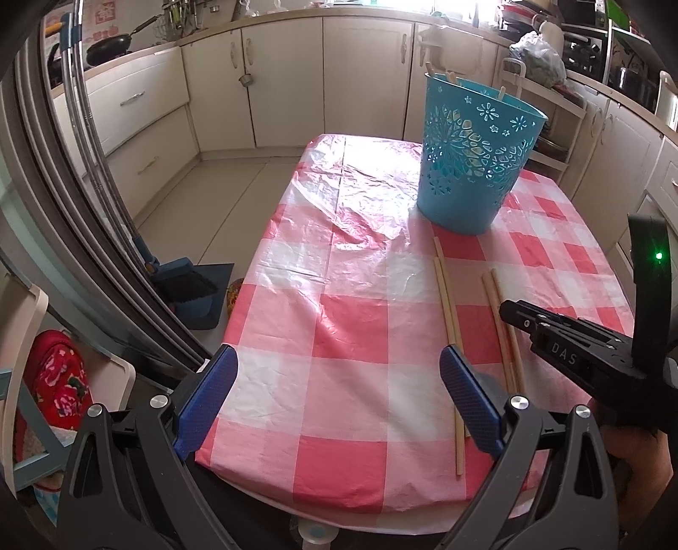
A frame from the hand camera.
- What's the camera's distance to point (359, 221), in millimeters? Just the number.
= 276
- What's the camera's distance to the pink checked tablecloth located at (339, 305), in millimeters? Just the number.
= 209
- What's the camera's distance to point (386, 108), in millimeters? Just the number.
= 976
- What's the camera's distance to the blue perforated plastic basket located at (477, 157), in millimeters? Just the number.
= 192
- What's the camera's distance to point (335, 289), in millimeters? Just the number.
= 219
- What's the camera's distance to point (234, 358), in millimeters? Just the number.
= 108
